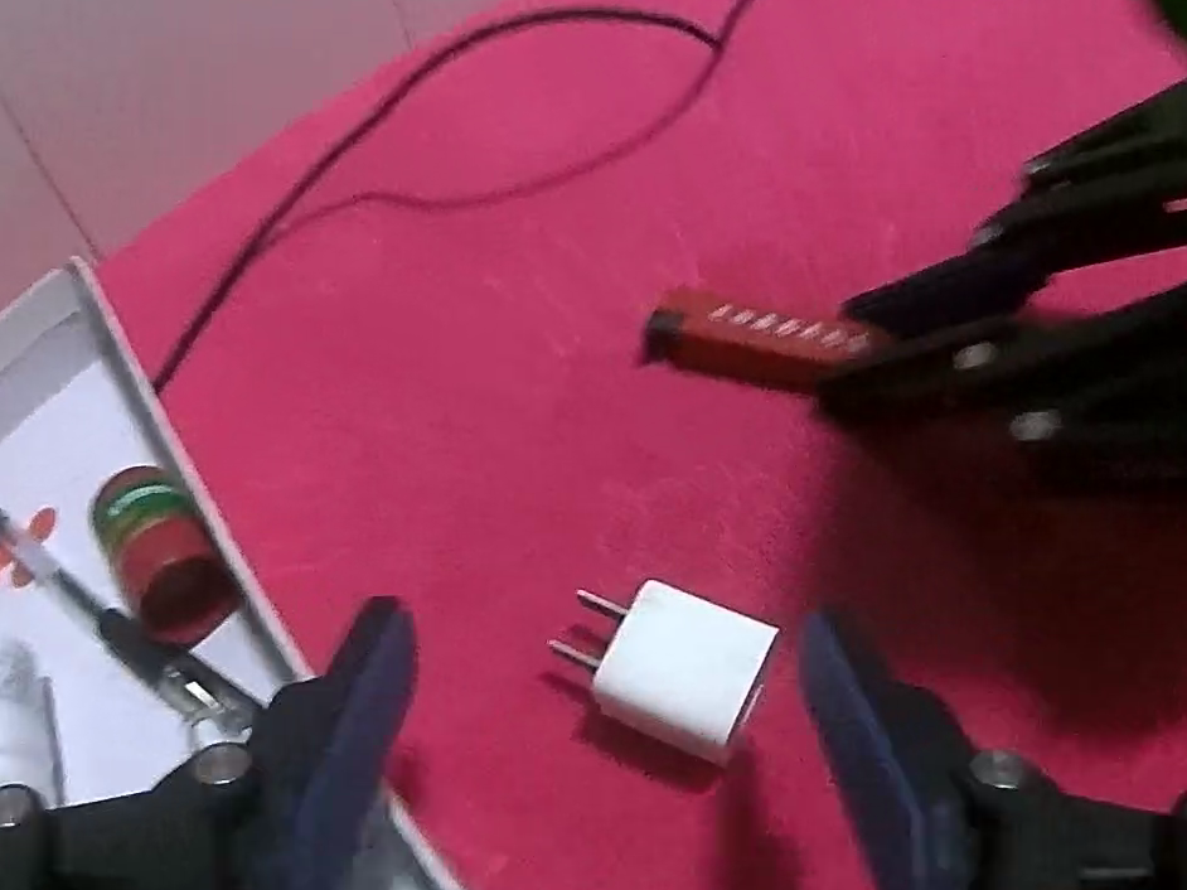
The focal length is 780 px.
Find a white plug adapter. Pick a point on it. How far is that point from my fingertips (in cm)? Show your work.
Where the fingertips would meet: at (604, 635), depth: about 13.1 cm
White plug adapter: at (681, 666), depth: about 14.0 cm
Forward = object depth - fingertip depth = 14.0 - 13.1 = 0.9 cm
Right of the fingertips: about 1.4 cm
Down from the fingertips: about 0.8 cm
Distance = sqrt(forward^2 + right^2 + down^2) = sqrt(0.9^2 + 1.4^2 + 0.8^2) = 1.8 cm
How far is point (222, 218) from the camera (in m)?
0.30
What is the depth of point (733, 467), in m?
0.19
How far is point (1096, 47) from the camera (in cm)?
30.2
